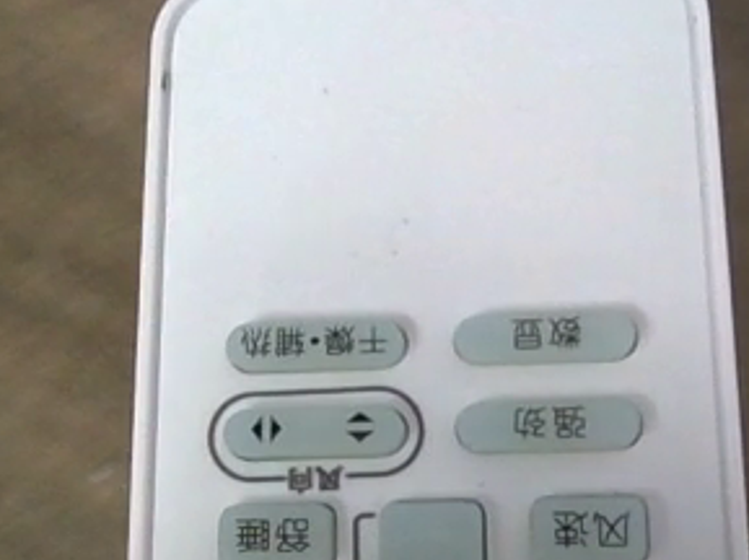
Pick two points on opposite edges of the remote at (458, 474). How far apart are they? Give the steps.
Physical size ≈ 5.4 cm
Endpoints: (133, 474), (742, 474)
Size in pixels = 742 − 133 = 609 px
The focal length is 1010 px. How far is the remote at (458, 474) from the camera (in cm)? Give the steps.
Depth = focal length × physical size / size in pixels = 1010 × 5.4 / 609 = 9.0 cm
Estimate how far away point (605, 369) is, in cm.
8.9
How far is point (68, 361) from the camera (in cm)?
10.8
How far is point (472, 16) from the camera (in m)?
0.097
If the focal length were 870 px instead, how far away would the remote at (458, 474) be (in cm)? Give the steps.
Depth = focal length × physical size / size in pixels = 870 × 5.4 / 609 = 7.7 cm
